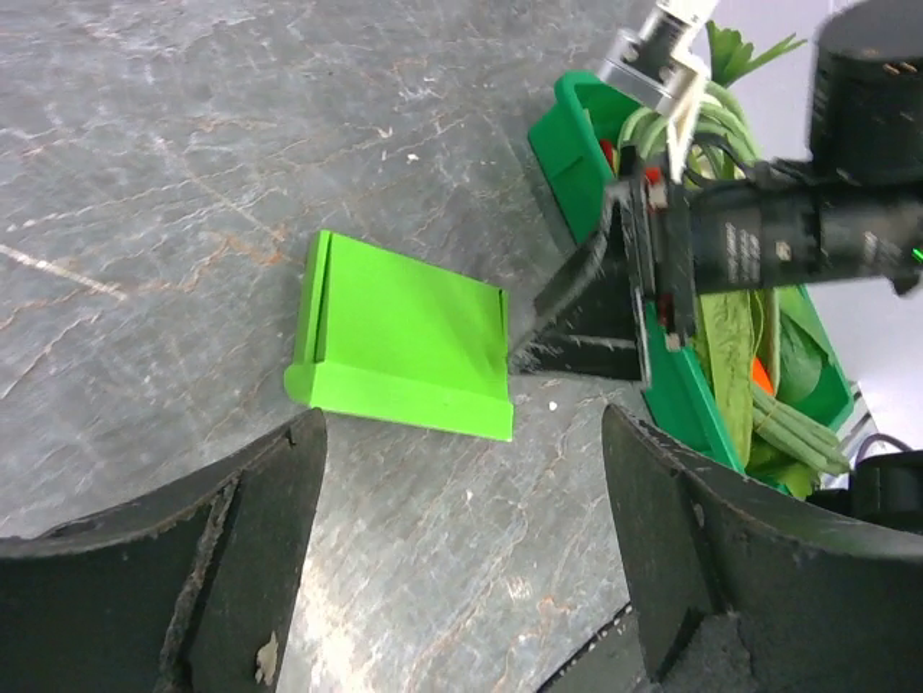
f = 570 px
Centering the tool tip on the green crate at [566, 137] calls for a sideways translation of 8 cm right.
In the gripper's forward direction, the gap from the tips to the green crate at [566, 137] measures 33 cm.
